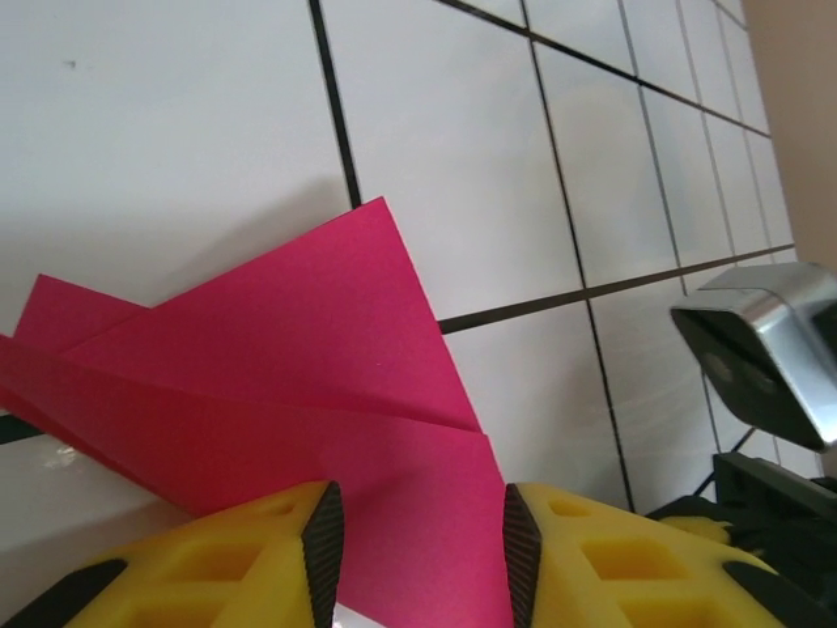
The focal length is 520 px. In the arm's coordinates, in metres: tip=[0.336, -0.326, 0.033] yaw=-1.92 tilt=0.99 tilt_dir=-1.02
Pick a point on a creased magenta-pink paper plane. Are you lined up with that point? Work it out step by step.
Creased magenta-pink paper plane: pixel (328, 380)
Going straight down, the gripper lands at: (360, 498)
Error right in the image ≈ -0.009 m
Error up in the image ≈ 0.024 m
Image right, in the arm's axes = (cos(yaw), sin(yaw)) = (cos(-1.92), sin(-1.92)) = (-0.342, -0.940)
Image up, in the arm's axes = (-sin(yaw), cos(yaw)) = (0.940, -0.342)
Move = error right * image right + error up * image up = -0.009 * (-0.342, -0.940) + 0.024 * (0.940, -0.342) = (0.026, 0.000) m
Goal = tip + move = (0.336, -0.326) + (0.026, 0.000) = (0.362, -0.326) m
Length of the move = sqrt(0.026^2 + 0.000^2) = 0.026 m
Lined up (within 0.02 m)? 0.026 >= 0.02, so no
